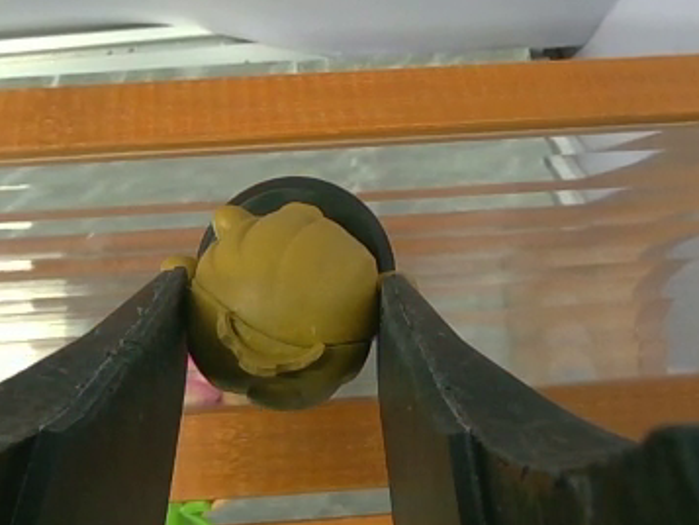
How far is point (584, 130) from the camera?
0.206 metres

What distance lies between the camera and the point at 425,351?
103mm

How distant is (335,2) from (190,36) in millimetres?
114

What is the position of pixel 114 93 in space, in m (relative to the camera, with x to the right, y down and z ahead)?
(-0.062, -0.044, 0.196)

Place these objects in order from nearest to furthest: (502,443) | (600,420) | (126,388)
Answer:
(502,443) → (126,388) → (600,420)

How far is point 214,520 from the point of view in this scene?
311mm

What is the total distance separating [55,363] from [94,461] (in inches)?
0.80

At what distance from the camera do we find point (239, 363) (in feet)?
0.425

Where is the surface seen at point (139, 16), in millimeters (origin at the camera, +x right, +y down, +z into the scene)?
(-143, -168, 507)

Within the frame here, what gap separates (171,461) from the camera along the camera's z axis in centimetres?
12.2

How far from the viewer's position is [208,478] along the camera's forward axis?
0.585 ft

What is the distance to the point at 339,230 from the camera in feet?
0.439

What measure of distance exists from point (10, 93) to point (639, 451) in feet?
0.642

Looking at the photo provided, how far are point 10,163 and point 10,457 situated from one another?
14.9cm

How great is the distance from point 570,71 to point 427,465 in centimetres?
16.0

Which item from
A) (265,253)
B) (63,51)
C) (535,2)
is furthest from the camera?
(63,51)

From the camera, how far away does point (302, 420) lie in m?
0.182

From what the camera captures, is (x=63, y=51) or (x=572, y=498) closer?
(x=572, y=498)

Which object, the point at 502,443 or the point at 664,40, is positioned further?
the point at 664,40

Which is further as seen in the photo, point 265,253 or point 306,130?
point 306,130

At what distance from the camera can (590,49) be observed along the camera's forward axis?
535mm

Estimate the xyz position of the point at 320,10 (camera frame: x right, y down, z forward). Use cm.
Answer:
(-2.0, -16.7, 49.8)

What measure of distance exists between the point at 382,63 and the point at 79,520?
1.619ft
